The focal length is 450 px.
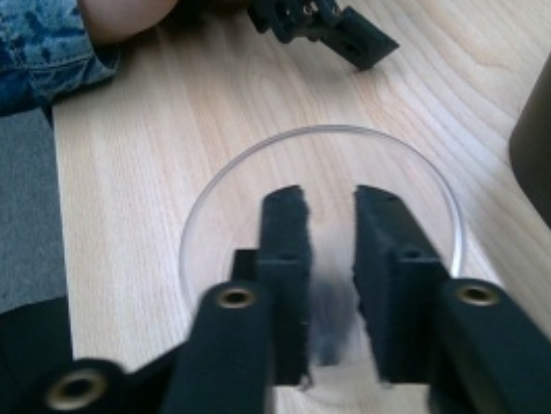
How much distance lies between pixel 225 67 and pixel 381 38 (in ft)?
0.321

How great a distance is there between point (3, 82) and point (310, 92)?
172mm

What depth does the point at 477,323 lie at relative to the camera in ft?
0.206

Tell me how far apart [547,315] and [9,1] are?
29.4 cm

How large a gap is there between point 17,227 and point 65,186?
3.265ft

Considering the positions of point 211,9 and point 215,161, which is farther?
point 211,9

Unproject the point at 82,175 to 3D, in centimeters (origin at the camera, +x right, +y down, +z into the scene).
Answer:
(-10.8, -1.8, 25.6)

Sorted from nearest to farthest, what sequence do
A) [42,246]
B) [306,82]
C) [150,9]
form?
[150,9] → [306,82] → [42,246]

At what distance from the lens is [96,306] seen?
8.52 inches

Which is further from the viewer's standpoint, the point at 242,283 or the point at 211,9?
the point at 211,9

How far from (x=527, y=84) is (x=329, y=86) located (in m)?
0.108

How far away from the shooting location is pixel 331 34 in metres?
0.233

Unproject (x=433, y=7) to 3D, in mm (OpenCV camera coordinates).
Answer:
(100, -127, 278)

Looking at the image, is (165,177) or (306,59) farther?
(306,59)

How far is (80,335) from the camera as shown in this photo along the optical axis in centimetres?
21.0

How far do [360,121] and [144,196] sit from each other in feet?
0.402

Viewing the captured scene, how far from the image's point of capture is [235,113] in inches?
10.25

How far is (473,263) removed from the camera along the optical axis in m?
0.198

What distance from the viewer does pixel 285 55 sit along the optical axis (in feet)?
0.908

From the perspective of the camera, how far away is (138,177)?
0.249 metres

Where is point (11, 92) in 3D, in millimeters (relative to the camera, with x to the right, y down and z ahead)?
(-151, -66, 260)

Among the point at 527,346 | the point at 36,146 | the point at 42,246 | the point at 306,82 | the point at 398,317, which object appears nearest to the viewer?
the point at 527,346

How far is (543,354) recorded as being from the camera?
0.056 metres
